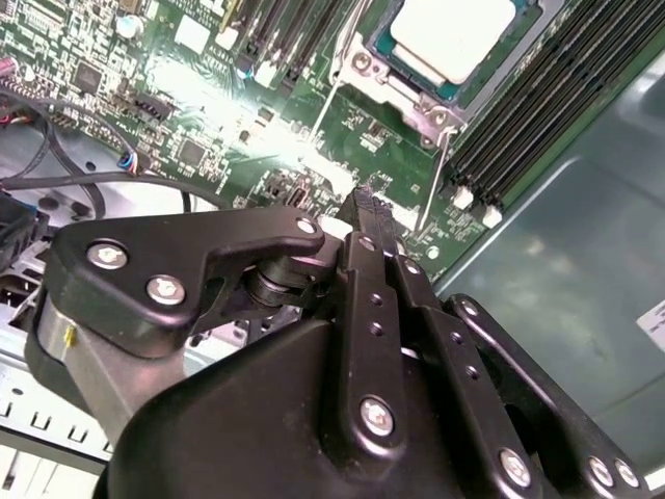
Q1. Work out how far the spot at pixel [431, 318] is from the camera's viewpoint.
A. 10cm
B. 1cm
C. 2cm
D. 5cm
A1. A

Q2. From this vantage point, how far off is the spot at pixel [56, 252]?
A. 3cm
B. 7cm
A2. B

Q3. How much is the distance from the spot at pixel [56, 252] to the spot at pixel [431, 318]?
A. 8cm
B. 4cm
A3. A

